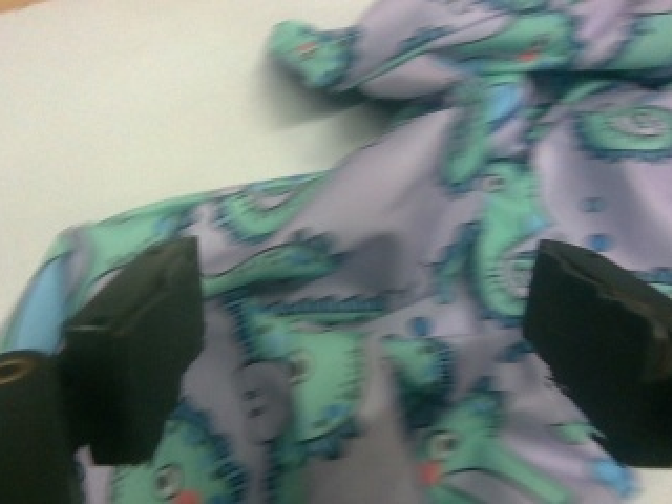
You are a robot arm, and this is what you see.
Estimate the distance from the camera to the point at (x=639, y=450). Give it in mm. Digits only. 70
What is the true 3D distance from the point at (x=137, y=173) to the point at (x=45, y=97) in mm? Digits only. 70
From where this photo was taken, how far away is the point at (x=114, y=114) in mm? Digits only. 217
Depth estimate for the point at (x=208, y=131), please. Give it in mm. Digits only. 218
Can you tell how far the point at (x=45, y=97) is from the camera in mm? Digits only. 218
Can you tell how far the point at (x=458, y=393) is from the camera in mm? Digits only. 150
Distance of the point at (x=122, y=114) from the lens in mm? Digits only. 218
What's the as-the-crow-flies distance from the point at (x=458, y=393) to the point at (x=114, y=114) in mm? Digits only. 198
